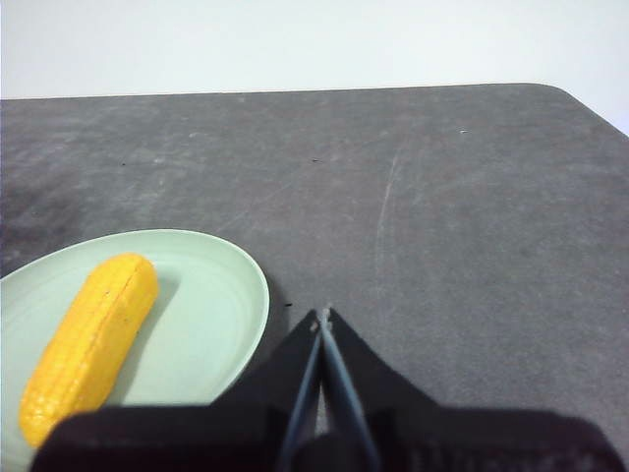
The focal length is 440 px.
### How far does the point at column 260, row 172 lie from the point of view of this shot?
49.2 centimeters

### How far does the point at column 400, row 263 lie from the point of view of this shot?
34.6 centimeters

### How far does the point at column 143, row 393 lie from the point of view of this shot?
25.1 centimeters

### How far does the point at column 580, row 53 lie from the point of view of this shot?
67.6 centimeters

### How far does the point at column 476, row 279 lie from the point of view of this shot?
32.4 centimeters

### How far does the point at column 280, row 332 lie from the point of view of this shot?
29.1 centimeters

